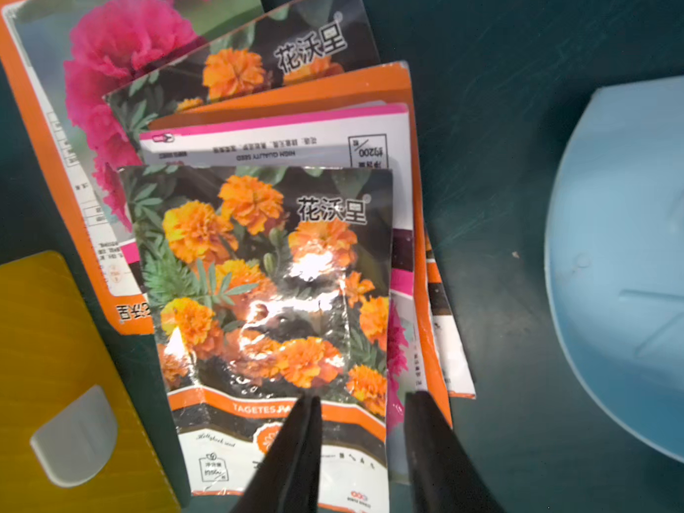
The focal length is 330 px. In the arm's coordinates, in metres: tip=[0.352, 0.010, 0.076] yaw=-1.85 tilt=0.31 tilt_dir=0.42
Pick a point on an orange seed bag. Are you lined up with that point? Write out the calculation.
Orange seed bag: pixel (267, 282)
Spot straight below the gripper: (388, 343)
Offset right in the image ≈ -0.051 m
Offset up in the image ≈ 0.021 m
Image right, in the arm's axes = (cos(yaw), sin(yaw)) = (cos(-1.85), sin(-1.85)) = (-0.276, -0.961)
Image up, in the arm's axes = (-sin(yaw), cos(yaw)) = (0.961, -0.276)
Move = offset right × image right + offset up × image up = -0.051 × (-0.276, -0.961) + 0.021 × (0.961, -0.276) = (0.034, 0.043) m
New position = tip + move = (0.352, 0.010) + (0.034, 0.043) = (0.386, 0.053) m
Distance to move = √(0.034² + 0.043²) = 0.055 m
Lined up (within 0.02 m)? 0.055 ≥ 0.02, so no
